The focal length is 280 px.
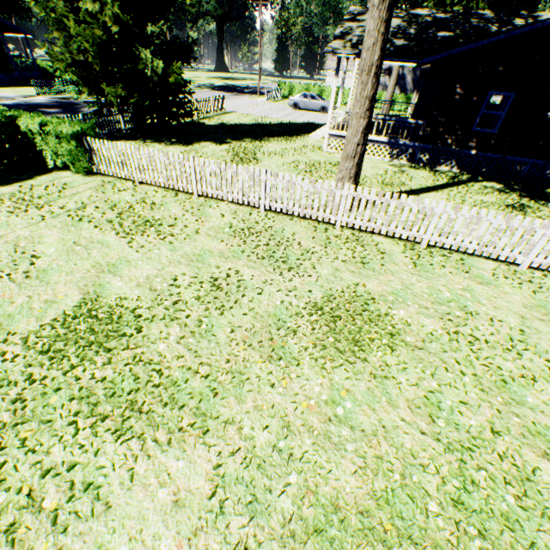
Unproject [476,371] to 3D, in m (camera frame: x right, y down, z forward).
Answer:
(3.46, 1.66, 4.72)

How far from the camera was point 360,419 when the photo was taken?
13.0 feet

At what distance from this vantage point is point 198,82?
50.0 metres

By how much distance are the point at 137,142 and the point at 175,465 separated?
16.4 metres

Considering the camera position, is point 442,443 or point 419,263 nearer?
point 442,443

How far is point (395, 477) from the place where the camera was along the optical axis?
3.36m

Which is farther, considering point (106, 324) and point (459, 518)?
point (106, 324)

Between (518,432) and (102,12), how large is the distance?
19.8 meters

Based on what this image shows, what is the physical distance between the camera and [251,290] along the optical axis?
6.00 metres

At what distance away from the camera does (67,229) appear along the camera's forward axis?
7.52 m

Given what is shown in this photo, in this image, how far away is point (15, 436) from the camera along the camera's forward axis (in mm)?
3463

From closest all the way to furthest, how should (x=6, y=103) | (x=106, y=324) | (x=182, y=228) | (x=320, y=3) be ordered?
(x=106, y=324)
(x=182, y=228)
(x=6, y=103)
(x=320, y=3)

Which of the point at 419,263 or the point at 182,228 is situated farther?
the point at 182,228

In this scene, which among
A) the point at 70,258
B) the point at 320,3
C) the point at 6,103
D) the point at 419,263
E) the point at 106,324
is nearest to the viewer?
the point at 106,324

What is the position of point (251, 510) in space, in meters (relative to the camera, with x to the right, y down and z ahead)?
(-0.26, 2.63, 3.08)

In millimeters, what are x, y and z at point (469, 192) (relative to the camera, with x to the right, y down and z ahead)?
(8372, -3530, 11828)

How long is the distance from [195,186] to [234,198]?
1.47 meters

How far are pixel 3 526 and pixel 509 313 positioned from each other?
8.67 m

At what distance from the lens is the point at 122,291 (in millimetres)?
5715

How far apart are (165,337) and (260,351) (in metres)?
1.69

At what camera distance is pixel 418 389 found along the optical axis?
438cm

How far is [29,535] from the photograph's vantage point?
2807mm

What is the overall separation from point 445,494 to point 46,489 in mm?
4602
